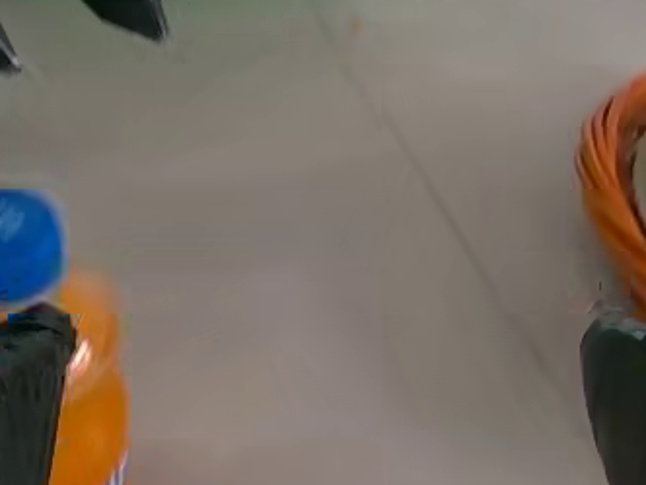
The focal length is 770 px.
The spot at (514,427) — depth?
13.3 inches

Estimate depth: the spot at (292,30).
21.8 inches

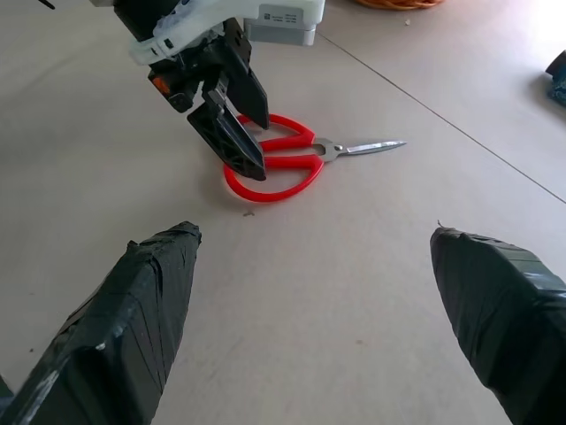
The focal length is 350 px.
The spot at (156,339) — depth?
2.8 inches

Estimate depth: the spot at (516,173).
11.7 inches

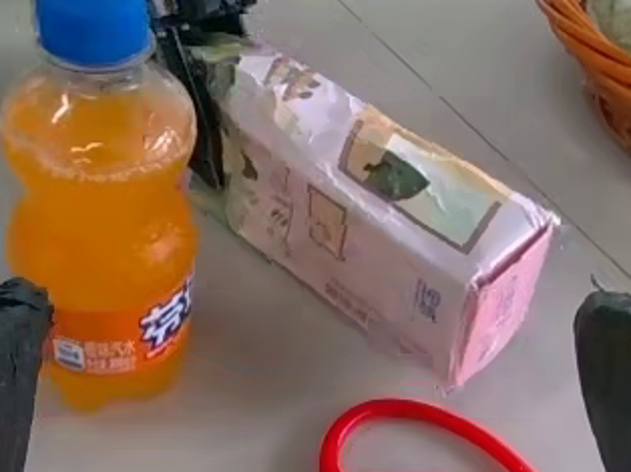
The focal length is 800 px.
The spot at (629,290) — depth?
14.2 inches

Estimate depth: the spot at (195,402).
11.2 inches

